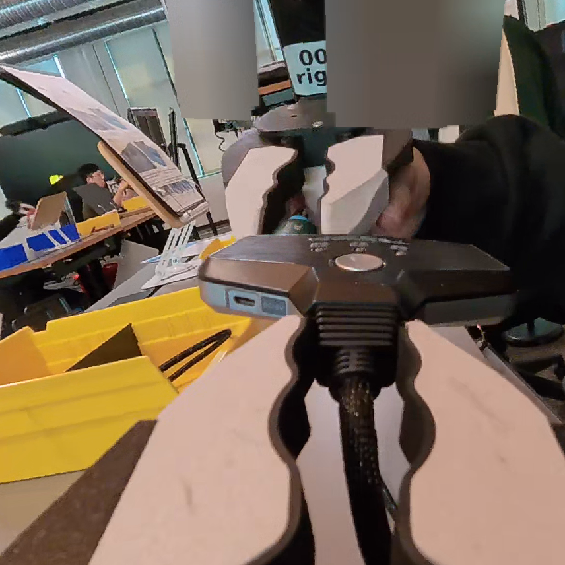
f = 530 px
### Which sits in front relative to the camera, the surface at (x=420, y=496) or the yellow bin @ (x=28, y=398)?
Looks like the surface at (x=420, y=496).

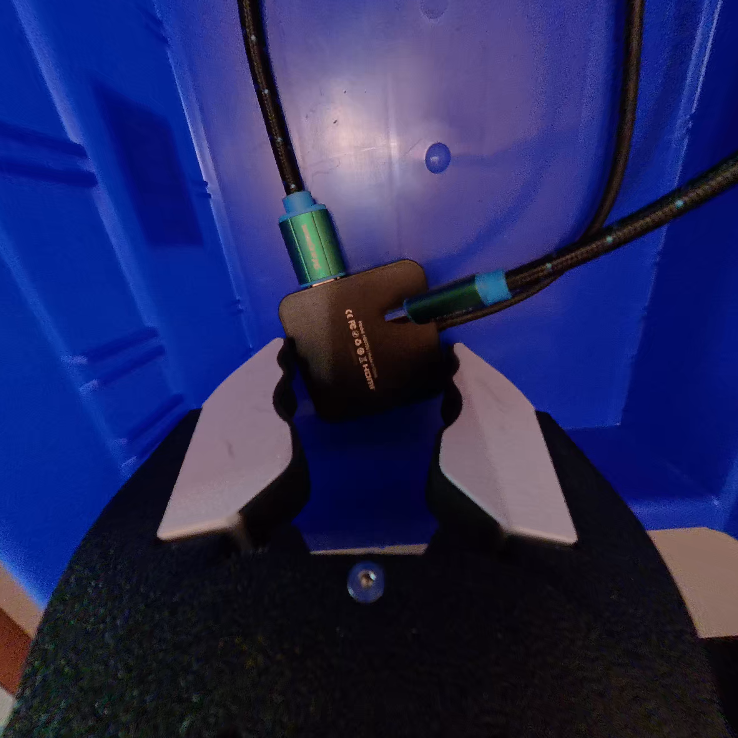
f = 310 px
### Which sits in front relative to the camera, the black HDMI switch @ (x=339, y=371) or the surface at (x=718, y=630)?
Looks like the black HDMI switch @ (x=339, y=371).

